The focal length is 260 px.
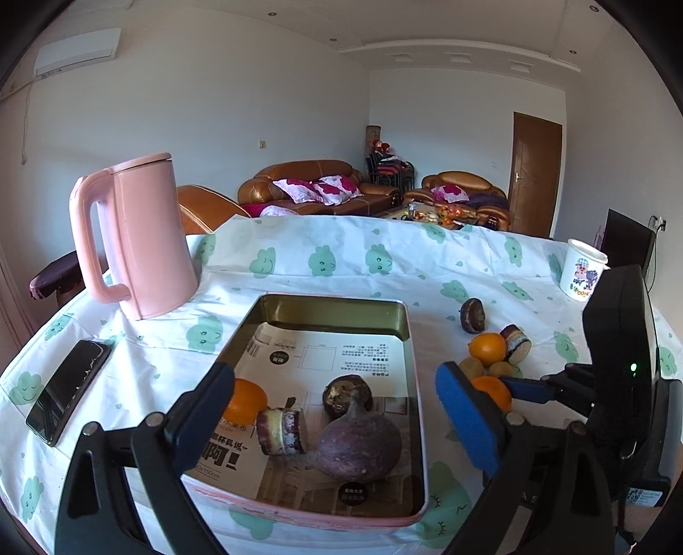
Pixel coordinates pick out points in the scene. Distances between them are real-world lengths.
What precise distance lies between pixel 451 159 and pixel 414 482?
14.915 ft

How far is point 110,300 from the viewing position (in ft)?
0.759

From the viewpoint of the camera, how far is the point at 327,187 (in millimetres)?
2730

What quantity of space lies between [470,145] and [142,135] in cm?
436.9

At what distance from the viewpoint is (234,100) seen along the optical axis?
2.011 meters

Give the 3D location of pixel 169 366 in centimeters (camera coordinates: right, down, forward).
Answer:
(-16.7, 7.6, 21.9)

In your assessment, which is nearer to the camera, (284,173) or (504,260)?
(504,260)

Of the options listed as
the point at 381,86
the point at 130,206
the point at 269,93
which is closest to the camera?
the point at 130,206

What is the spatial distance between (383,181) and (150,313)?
4150 millimetres

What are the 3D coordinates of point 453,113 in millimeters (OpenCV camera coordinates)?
(1947, -2928, 3205)

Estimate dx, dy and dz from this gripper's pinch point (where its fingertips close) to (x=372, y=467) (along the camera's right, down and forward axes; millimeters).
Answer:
(21, 60, -13)

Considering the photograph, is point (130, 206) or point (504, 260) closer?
point (130, 206)

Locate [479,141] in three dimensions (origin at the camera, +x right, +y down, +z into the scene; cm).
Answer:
(232.0, -242.5, 320.1)

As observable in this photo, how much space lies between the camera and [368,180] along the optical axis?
4.105 metres

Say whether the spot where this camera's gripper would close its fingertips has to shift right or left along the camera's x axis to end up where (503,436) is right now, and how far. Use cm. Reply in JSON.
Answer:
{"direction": "right", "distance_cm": 5.2}

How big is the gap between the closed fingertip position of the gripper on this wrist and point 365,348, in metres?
0.131

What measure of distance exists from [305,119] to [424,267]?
337.5cm

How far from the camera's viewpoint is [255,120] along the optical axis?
2322 millimetres

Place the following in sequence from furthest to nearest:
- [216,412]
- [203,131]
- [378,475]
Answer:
[203,131] > [378,475] > [216,412]

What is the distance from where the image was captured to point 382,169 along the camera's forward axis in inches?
149.26

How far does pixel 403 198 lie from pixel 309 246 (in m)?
3.460

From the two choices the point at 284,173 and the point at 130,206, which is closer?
the point at 130,206

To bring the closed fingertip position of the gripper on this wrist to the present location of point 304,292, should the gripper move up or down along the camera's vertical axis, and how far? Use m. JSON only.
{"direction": "up", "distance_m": 0.034}

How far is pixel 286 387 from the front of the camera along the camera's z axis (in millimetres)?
213

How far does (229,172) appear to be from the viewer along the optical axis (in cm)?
231.3

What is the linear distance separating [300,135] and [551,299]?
132.93 inches

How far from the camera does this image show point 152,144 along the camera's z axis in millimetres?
1541
